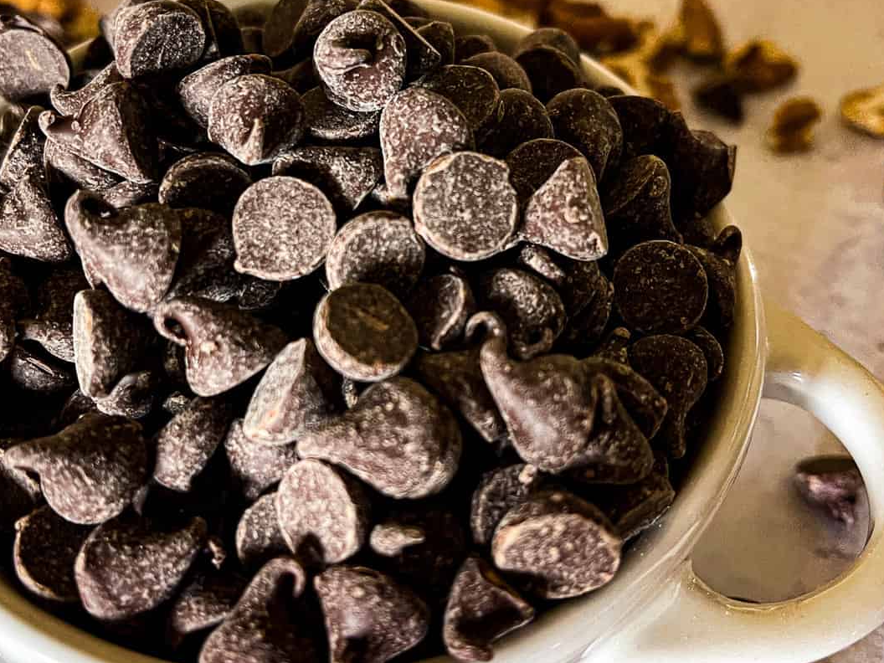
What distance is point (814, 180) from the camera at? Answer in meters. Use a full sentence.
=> Point (814, 180) lies at roughly 0.346 metres from the camera.
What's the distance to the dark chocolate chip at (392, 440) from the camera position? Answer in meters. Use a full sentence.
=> In camera coordinates, the dark chocolate chip at (392, 440) has a depth of 0.198 metres.
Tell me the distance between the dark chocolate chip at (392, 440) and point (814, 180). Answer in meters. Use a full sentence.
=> The 3D distance between the dark chocolate chip at (392, 440) and point (814, 180) comes to 0.173 metres.
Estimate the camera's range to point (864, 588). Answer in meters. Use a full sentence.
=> Seen from the camera, point (864, 588) lies at a depth of 0.222 metres.
